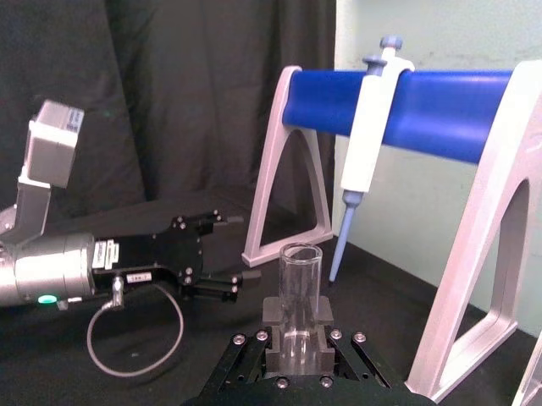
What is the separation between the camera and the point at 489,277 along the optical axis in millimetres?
703

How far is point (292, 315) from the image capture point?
0.14 metres

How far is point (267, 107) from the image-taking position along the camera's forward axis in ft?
2.55

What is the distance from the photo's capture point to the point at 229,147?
0.78 m

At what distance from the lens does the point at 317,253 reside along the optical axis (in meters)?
0.14

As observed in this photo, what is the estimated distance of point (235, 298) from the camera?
1.034 feet

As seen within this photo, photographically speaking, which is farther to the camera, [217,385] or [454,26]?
[454,26]

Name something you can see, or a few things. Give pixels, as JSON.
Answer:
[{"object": "glass", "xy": [298, 292]}]

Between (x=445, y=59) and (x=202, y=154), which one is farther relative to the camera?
(x=202, y=154)

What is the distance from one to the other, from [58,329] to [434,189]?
73.9 centimetres

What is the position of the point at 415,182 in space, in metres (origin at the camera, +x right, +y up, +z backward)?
(0.342, 0.050, -0.784)

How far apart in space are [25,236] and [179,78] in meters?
0.52

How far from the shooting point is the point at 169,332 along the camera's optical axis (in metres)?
0.38

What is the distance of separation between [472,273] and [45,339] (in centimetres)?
43.3

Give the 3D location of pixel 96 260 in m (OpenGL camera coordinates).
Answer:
(-0.154, -0.051, -0.292)

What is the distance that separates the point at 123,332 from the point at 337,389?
35.1 cm

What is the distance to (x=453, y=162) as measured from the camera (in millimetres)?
698

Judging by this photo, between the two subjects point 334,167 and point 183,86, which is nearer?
point 183,86
